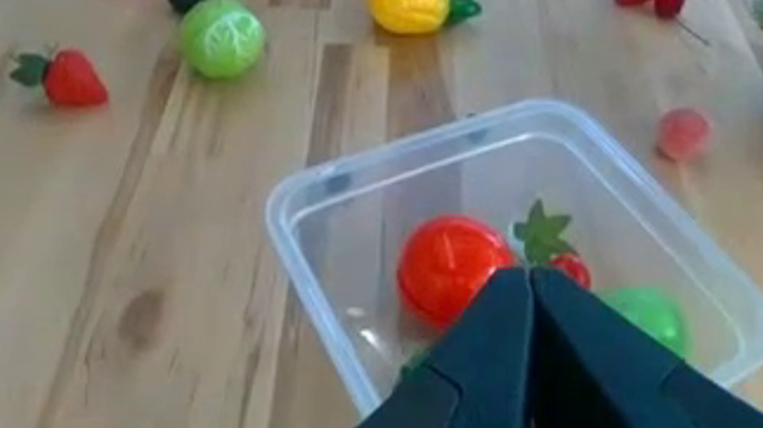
If you stood in front of the camera, facing it, which way, left or right, would you turn your head to look straight at the green fruit seen at column 220, row 34?
(A) left
(B) right
(B) right
Would the claim 'the green fruit seen at column 220, row 34 sits to the left of the red tomato-like fruit seen at column 457, row 251 from the camera's view' be accurate?
(A) yes
(B) no
(A) yes
